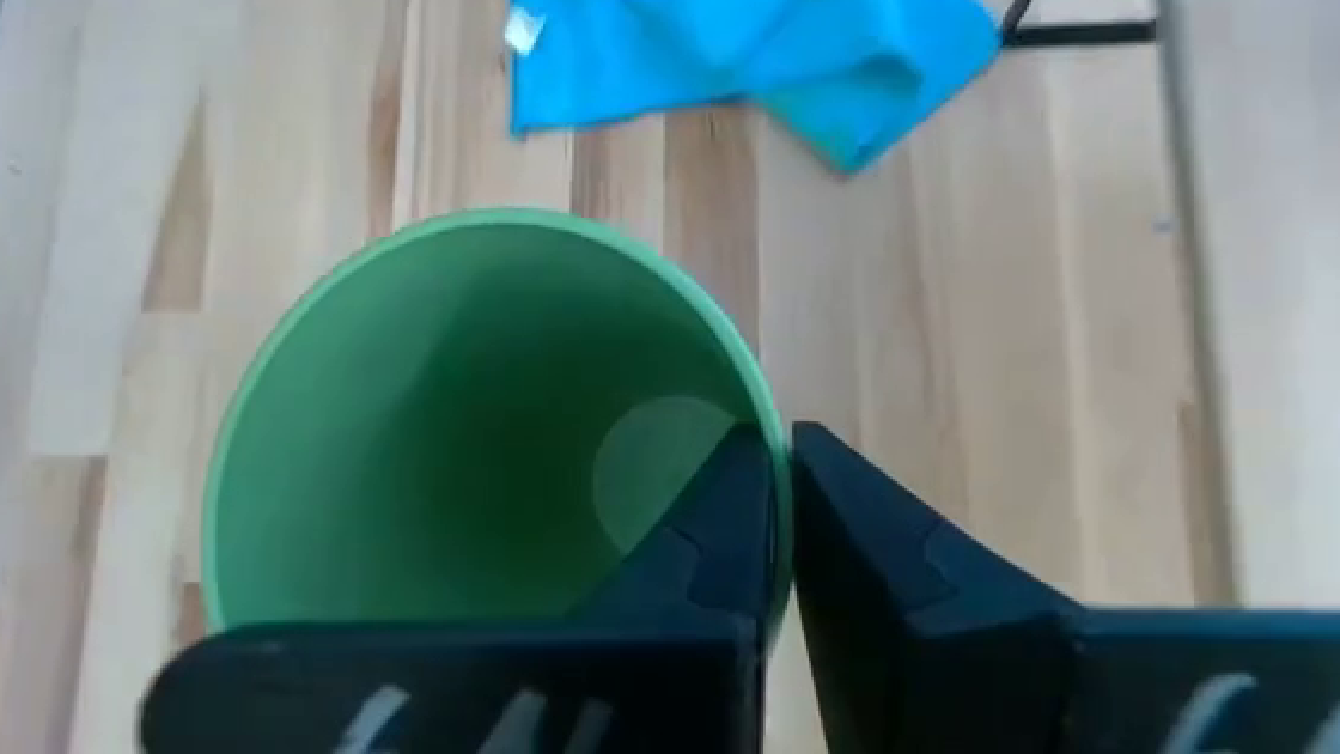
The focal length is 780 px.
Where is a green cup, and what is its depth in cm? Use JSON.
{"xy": [496, 391], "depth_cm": 14.3}
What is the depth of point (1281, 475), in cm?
32.5
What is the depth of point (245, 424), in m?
0.101
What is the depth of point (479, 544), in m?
0.145
